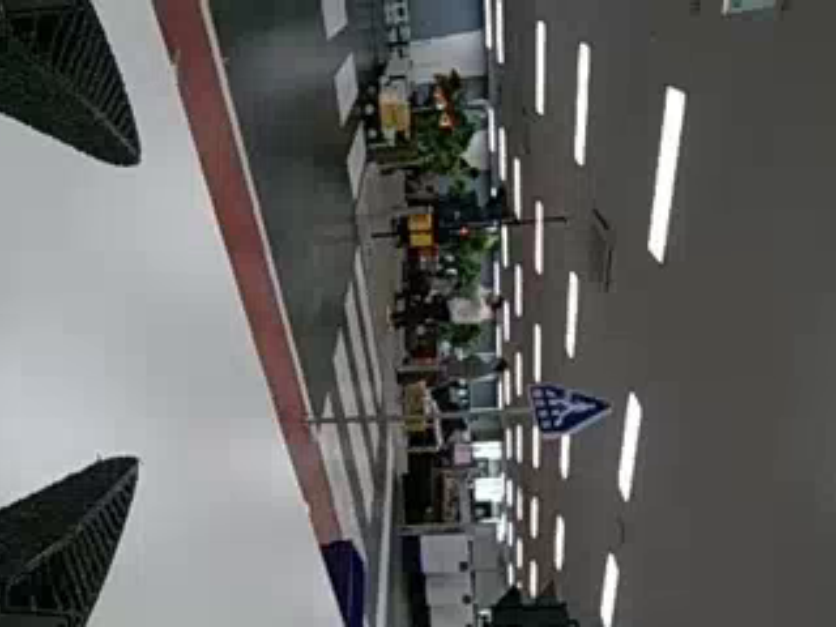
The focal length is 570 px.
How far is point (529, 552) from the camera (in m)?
7.748
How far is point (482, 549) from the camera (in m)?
8.037
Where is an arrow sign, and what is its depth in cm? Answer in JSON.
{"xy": [568, 411], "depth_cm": 359.5}
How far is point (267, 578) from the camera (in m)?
0.663
